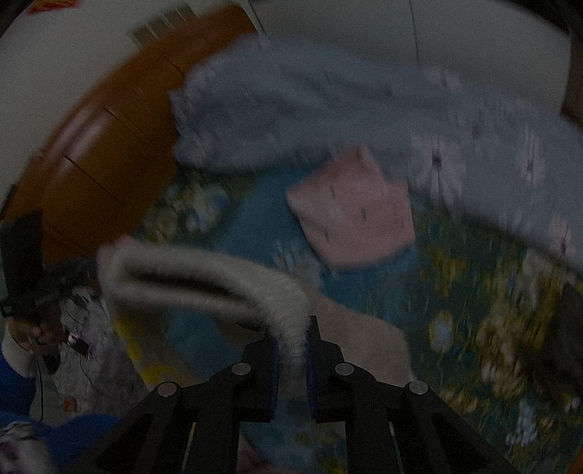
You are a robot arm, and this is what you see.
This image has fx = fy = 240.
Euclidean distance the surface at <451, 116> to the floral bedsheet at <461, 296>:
58.0 cm.
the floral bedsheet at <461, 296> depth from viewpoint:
44.2 cm.
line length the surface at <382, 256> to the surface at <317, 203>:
20.0 cm.
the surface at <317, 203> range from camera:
59.3 cm.
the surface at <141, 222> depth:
92.9 cm.
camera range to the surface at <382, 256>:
52.8 cm.
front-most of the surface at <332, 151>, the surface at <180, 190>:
The surface at <332, 151>.
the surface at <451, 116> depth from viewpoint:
60.8 cm.
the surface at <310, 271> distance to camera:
58.8 cm.
